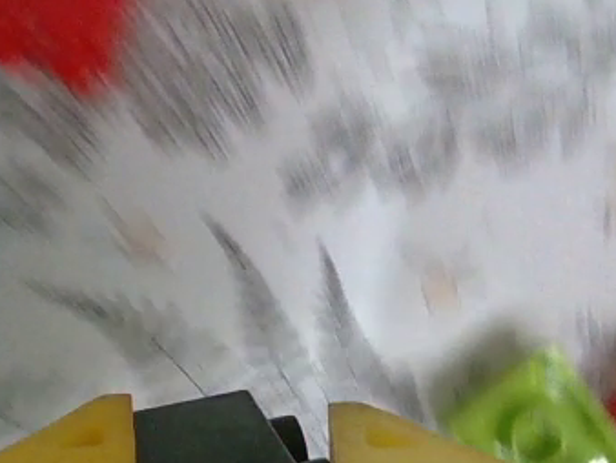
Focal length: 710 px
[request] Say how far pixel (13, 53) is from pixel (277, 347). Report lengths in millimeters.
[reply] Approx. 90 millimeters.
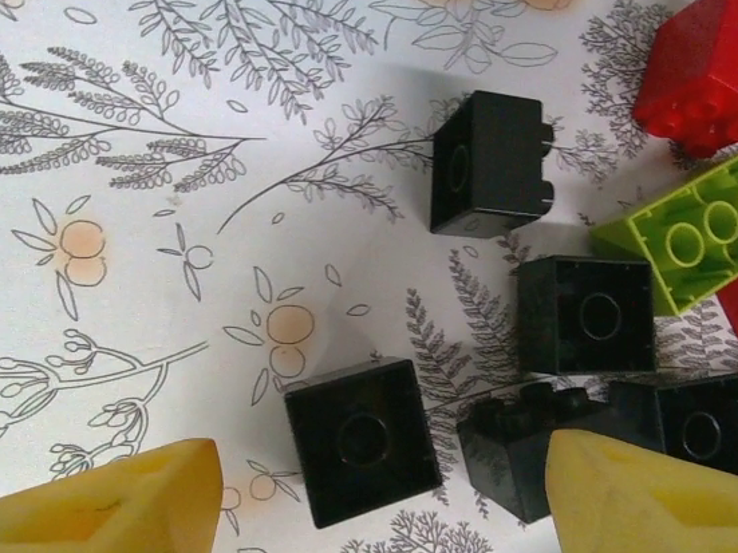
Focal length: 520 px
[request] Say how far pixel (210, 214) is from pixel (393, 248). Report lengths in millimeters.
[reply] Approx. 52 millimeters.
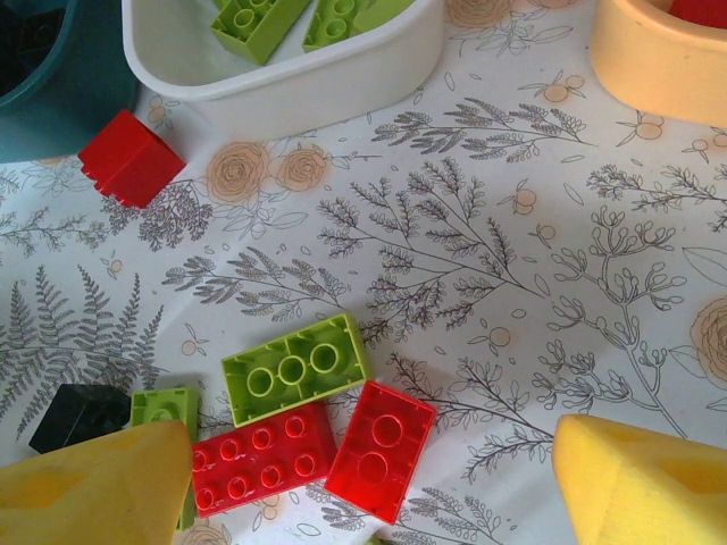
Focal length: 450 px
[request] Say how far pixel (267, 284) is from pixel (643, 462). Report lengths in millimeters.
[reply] Approx. 194 millimeters.
